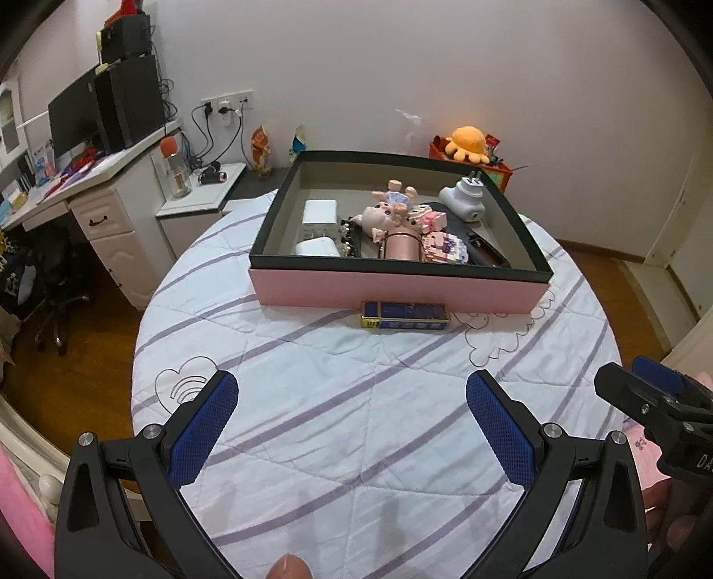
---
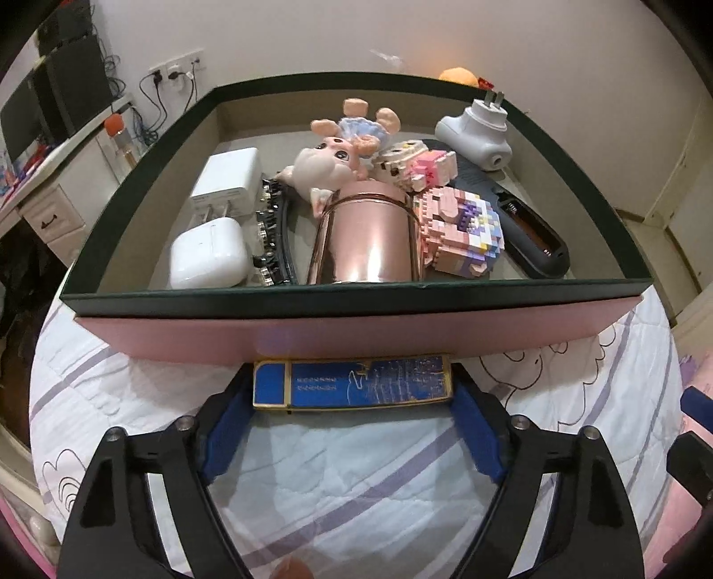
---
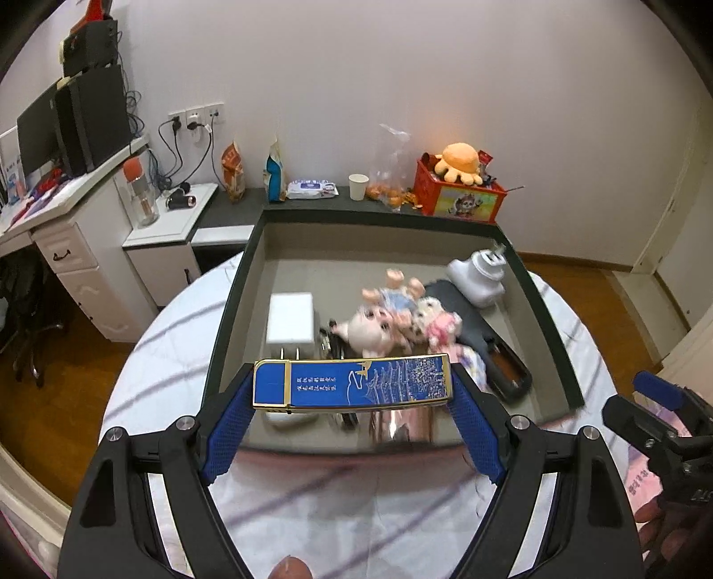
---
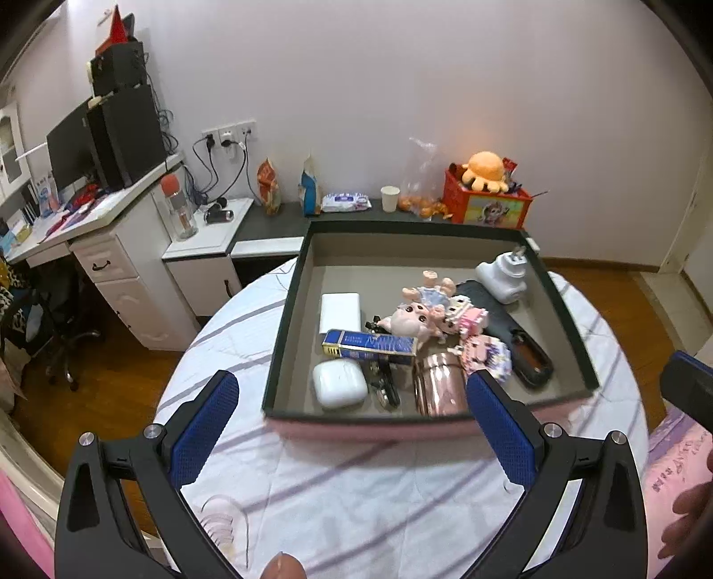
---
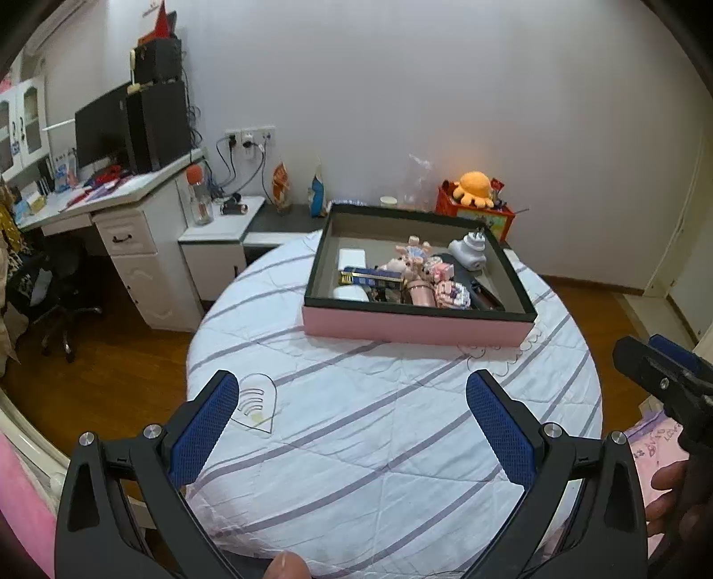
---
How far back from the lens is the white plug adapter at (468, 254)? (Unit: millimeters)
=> About 409 millimeters
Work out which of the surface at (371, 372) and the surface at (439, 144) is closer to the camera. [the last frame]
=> The surface at (371, 372)
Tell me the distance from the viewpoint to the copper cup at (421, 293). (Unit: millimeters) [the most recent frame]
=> About 319 millimeters
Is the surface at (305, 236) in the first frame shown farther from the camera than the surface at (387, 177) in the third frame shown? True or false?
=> False
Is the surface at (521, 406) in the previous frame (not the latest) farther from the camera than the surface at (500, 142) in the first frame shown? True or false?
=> False
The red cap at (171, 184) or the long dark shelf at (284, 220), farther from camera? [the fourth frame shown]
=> The long dark shelf
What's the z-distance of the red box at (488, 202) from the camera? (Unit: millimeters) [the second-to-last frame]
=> About 899 millimeters
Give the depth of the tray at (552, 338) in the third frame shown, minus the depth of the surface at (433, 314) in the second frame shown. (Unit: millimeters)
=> 120 millimeters
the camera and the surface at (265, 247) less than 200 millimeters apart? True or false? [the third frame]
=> False
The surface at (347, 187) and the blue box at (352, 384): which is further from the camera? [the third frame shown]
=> The surface at (347, 187)
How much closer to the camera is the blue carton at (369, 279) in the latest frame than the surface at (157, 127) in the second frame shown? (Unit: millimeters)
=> 429 millimeters
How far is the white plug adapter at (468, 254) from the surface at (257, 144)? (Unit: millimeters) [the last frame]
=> About 1094 millimeters
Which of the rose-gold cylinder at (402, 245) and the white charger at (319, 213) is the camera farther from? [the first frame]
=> The white charger
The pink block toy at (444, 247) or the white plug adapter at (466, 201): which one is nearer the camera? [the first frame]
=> The pink block toy
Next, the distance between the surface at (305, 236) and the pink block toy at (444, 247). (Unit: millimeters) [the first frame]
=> About 155 millimeters
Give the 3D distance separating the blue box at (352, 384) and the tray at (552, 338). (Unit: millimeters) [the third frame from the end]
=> About 211 millimeters
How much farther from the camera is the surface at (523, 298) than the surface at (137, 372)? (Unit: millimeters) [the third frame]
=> About 51 millimeters
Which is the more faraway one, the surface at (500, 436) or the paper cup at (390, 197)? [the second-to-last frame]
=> The paper cup at (390, 197)
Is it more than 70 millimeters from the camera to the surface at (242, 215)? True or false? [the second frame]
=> True
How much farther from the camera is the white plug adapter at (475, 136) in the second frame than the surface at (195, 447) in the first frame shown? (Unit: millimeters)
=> 106 millimeters
